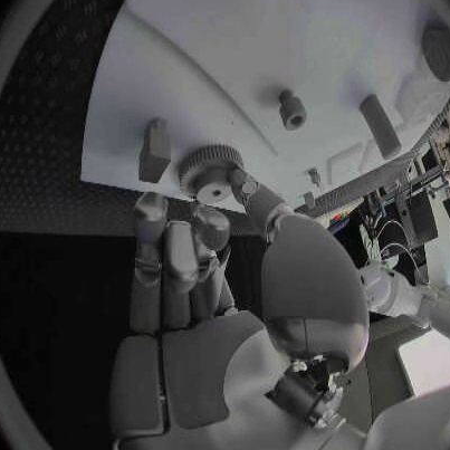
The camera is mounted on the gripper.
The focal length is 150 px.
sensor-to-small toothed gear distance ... 116 mm.
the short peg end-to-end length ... 18 mm.
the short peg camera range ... 62 mm.
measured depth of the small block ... 66 mm.
